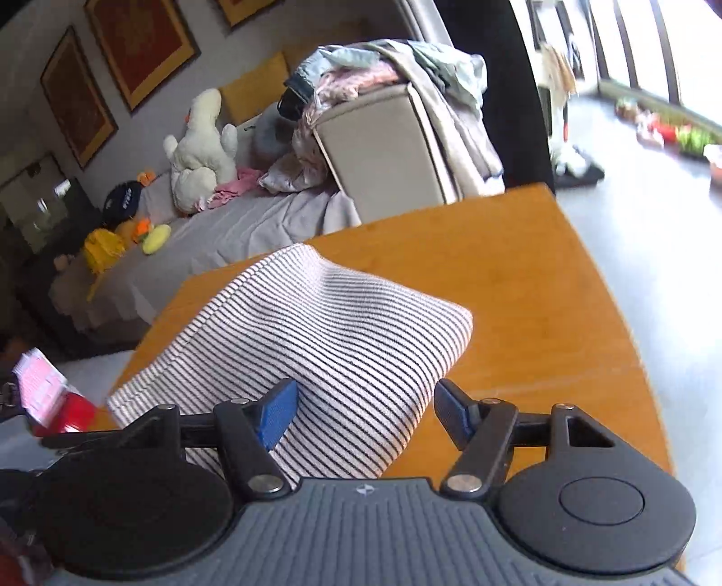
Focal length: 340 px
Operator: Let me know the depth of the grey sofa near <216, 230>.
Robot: About 41.4 inches.
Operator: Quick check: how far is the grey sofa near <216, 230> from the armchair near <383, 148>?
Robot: About 26.1 inches.
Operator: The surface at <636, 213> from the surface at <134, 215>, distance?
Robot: About 105.2 inches.
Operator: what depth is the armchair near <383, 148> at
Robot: About 27.1 inches.
